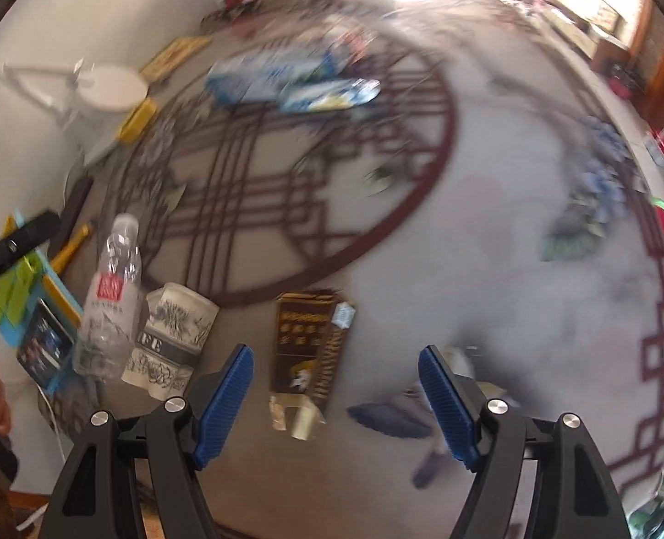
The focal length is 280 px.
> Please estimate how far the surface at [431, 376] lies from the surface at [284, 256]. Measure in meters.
A string stretched from the surface at [431, 376] to the surface at [284, 256] would measure 0.142 m.
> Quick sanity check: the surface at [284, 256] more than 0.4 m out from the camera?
no
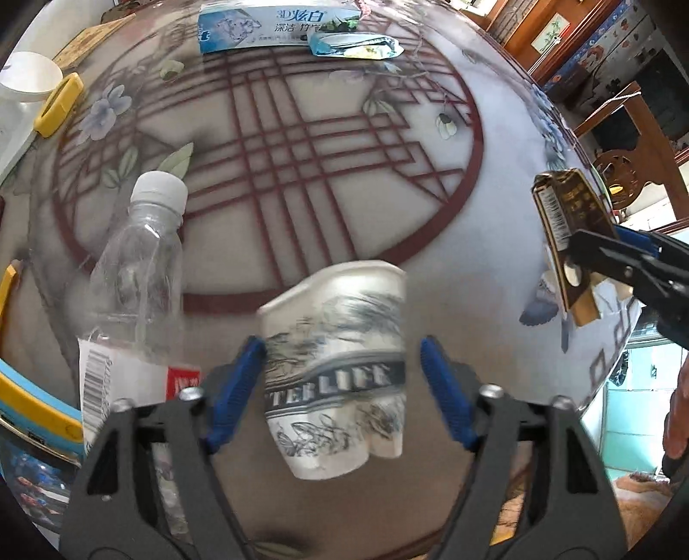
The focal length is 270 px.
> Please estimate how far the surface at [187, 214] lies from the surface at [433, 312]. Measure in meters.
A string stretched from the surface at [187, 214] to the surface at [433, 312] would measure 0.156 m.
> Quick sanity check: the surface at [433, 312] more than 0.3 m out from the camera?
no
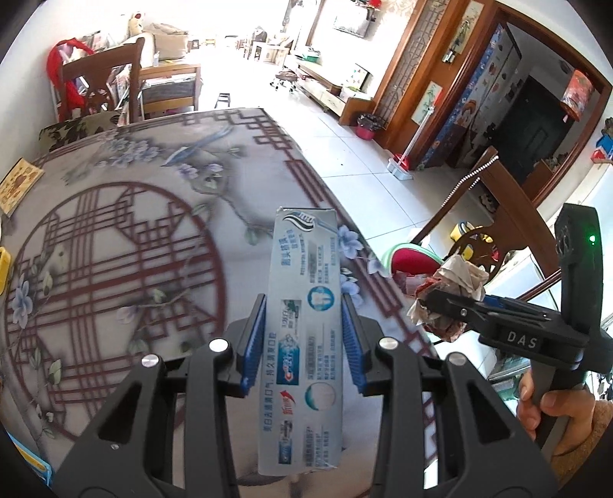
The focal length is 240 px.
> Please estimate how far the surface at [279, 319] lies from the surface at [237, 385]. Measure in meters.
A string stretched from the surface at [279, 319] to the surface at [237, 385] would measure 0.045 m.
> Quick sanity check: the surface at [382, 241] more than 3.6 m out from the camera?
no
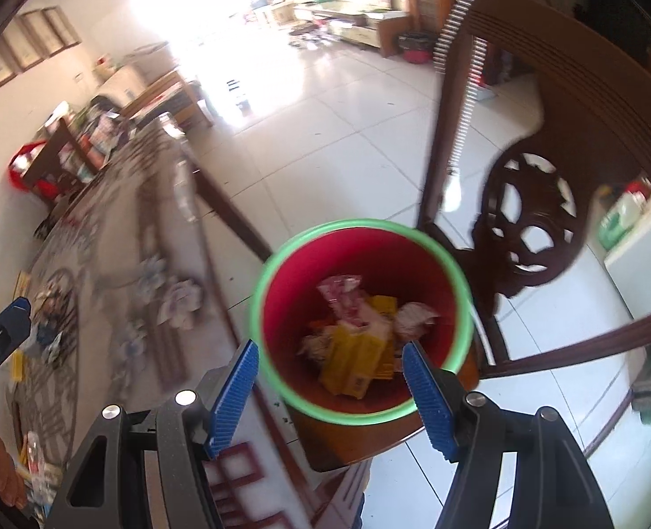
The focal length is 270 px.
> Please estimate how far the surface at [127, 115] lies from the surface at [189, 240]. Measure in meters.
A string stretched from the surface at [127, 115] to the surface at [189, 240] would measure 2.016 m.
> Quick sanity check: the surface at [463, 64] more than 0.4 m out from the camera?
no
